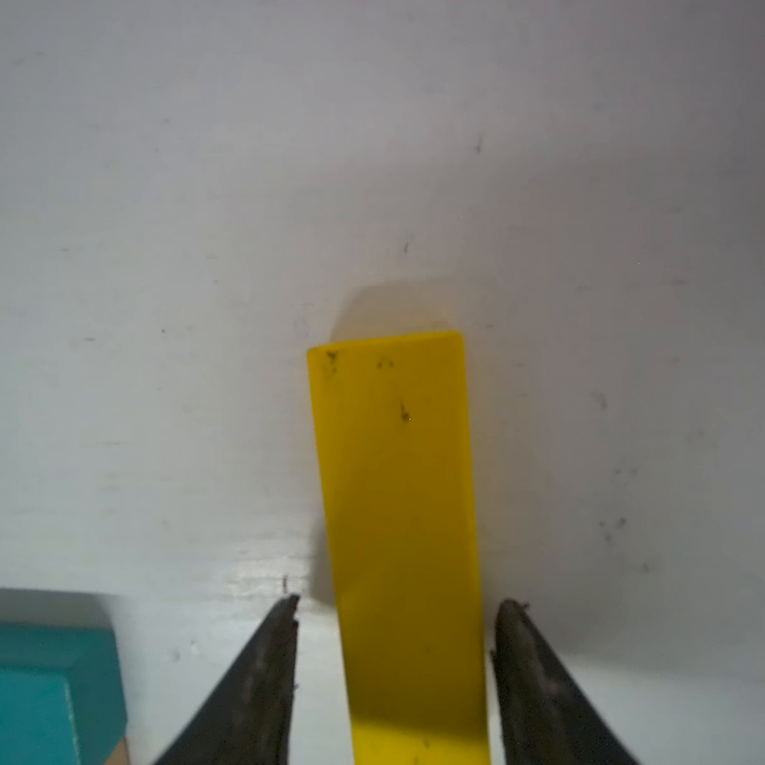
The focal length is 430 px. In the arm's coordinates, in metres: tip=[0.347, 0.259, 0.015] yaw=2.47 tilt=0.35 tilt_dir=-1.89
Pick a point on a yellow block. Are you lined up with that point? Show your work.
Yellow block: pixel (391, 418)
Where the gripper would land: (407, 628)
Offset right in the picture ≈ -0.002 m
Offset up in the picture ≈ 0.047 m
Picture right, in the arm's axes = (cos(yaw), sin(yaw)) = (cos(2.47), sin(2.47)) = (-0.783, 0.622)
Picture up, in the arm's axes = (-sin(yaw), cos(yaw)) = (-0.622, -0.783)
Move = offset right × picture right + offset up × picture up = -0.002 × (-0.783, 0.622) + 0.047 × (-0.622, -0.783) = (-0.028, -0.038) m
Goal = tip + move = (0.347, 0.259) + (-0.028, -0.038) = (0.319, 0.221) m
Distance to move = √((-0.028)² + (-0.038)²) = 0.047 m
Lined up (within 0.02 m)? 0.047 ≥ 0.02, so no
